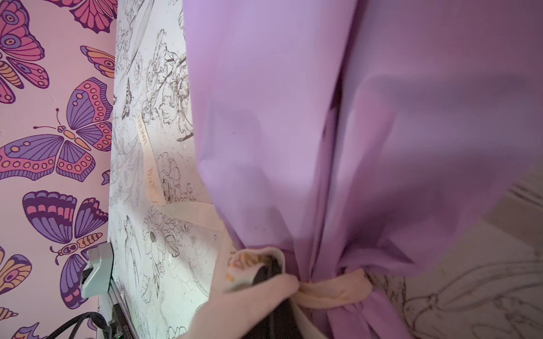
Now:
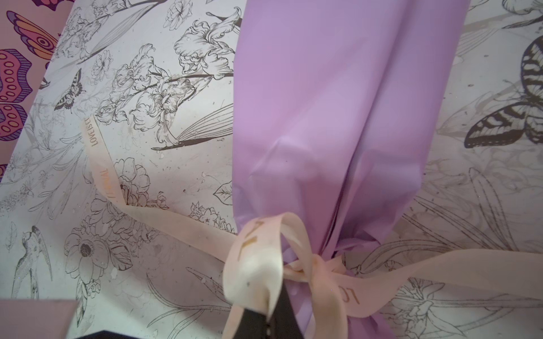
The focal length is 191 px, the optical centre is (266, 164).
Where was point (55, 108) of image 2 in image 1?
[122, 118]
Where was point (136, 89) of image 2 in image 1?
[159, 82]
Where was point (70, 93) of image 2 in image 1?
[127, 102]
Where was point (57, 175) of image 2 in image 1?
[131, 174]
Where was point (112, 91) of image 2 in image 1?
[147, 91]
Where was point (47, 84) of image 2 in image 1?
[115, 99]
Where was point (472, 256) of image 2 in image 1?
out of view
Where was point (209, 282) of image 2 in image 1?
hidden
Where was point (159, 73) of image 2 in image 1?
[172, 58]
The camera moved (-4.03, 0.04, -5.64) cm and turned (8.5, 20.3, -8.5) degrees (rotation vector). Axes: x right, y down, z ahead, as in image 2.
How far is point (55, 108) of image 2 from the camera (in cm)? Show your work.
In image 1: (122, 118)
Lens distortion: small
Corrected for the turn = (122, 118) rotated by (-8.5, -20.3, 8.5) degrees = (-7, 99)
Disparity in x = -7 - 55 = -62 px
Pixels from centre = -7 - 266 = -273 px
Depth = (focal length · move right - pixels from centre · move ahead) / disparity = (191 · (-4.03) - (-273) · (-5.64)) / (-62) = (-769.73 - 1539.72) / (-62) = -2309.45 / (-62) = 37.2 cm
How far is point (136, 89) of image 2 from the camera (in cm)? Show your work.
In image 1: (159, 82)
Lens distortion: small
Corrected for the turn = (159, 82) rotated by (-8.5, -20.3, 8.5) degrees = (73, 71)
Disparity in x = 73 - 136 = -63 px
Pixels from centre = 73 - 266 = -193 px
Depth = (focal length · move right - pixels from centre · move ahead) / disparity = (191 · (-4.03) - (-193) · (-5.64)) / (-63) = (-769.73 - 1088.52) / (-63) = -1858.25 / (-63) = 29.5 cm
